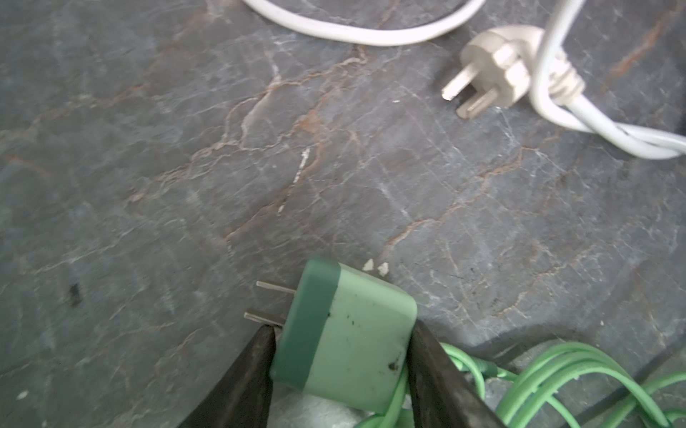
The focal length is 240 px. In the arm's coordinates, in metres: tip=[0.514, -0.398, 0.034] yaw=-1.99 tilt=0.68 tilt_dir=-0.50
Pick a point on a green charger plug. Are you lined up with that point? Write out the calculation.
Green charger plug: pixel (349, 304)
Going straight down, the gripper lands at: (341, 341)
Gap right in the picture ≈ 0.002 m
Gap up in the picture ≈ 0.015 m
Picture right, in the arm's axes = (cos(yaw), sin(yaw)) = (cos(-1.99), sin(-1.99)) = (-0.407, -0.913)
Picture up, in the arm's axes = (-sin(yaw), cos(yaw)) = (0.913, -0.407)
Move = gap right × picture right + gap up × picture up = 0.002 × (-0.407, -0.913) + 0.015 × (0.913, -0.407) = (0.013, -0.008) m
New position = tip + move = (0.514, -0.398) + (0.013, -0.008) = (0.527, -0.406) m
Distance to move = √(0.013² + (-0.008)²) = 0.015 m
Lined up (within 0.02 m)? 0.015 < 0.02, so yes
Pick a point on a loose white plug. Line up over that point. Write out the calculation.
Loose white plug: pixel (493, 70)
Going straight down, the gripper lands at: (341, 341)
Gap right in the picture ≈ 0.068 m
Gap up in the picture ≈ 0.107 m
Picture right, in the arm's axes = (cos(yaw), sin(yaw)) = (cos(-1.99), sin(-1.99)) = (-0.407, -0.913)
Picture up, in the arm's axes = (-sin(yaw), cos(yaw)) = (0.913, -0.407)
Move = gap right × picture right + gap up × picture up = 0.068 × (-0.407, -0.913) + 0.107 × (0.913, -0.407) = (0.070, -0.106) m
New position = tip + move = (0.514, -0.398) + (0.070, -0.106) = (0.584, -0.504) m
Distance to move = √(0.070² + (-0.106)²) = 0.127 m
Lined up before the move (within 0.02 m)? 0.127 ≥ 0.02, so no
